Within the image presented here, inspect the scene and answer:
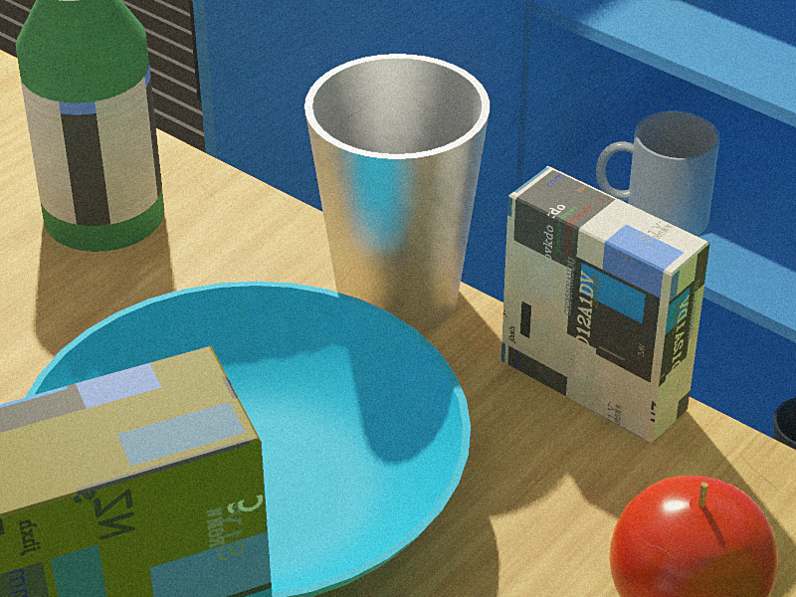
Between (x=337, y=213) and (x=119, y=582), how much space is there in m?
0.291

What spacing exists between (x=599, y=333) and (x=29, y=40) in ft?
0.896

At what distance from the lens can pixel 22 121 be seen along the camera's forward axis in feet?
3.032

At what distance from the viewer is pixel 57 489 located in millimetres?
472

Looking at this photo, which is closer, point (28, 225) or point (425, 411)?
point (425, 411)

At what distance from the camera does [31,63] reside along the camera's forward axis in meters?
0.789

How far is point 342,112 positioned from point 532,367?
134 mm

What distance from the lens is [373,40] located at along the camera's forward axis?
1.686 metres

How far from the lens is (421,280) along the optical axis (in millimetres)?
777

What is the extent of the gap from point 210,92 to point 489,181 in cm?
48.4

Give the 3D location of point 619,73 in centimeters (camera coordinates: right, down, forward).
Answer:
(24.6, -25.1, 206.2)

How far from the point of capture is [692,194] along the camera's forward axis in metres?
1.912

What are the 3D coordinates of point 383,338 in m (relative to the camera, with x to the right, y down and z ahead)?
(-0.006, 0.016, 0.755)

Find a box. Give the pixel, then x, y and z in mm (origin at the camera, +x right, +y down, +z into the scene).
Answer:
[602, 301], at (80, 1, 725)

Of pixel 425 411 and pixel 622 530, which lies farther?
pixel 425 411

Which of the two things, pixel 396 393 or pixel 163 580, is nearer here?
pixel 163 580

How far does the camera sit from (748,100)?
1.731 m

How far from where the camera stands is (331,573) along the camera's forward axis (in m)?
0.680
